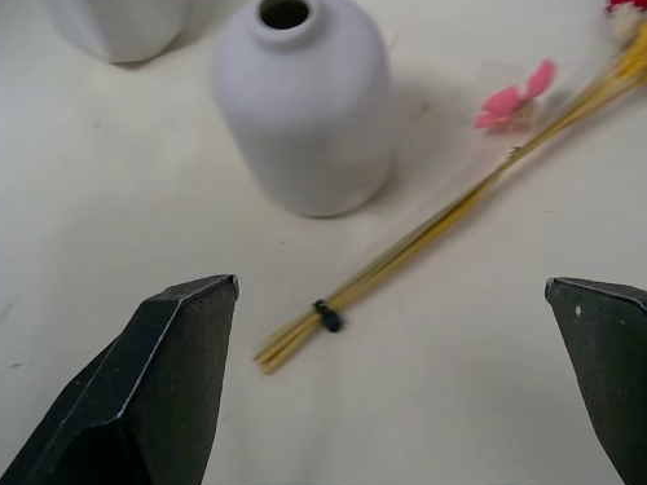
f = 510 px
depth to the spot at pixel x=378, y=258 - 0.241 m
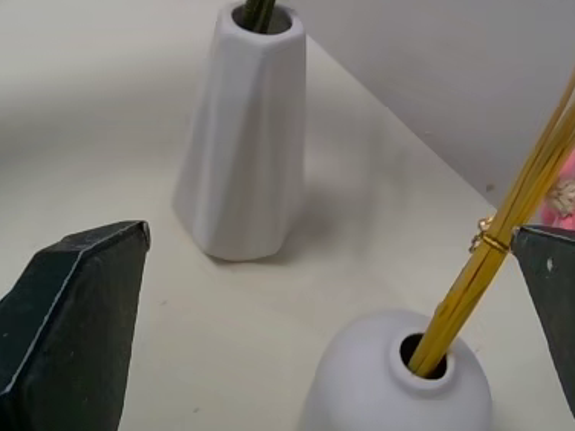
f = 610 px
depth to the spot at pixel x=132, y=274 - 0.095 m
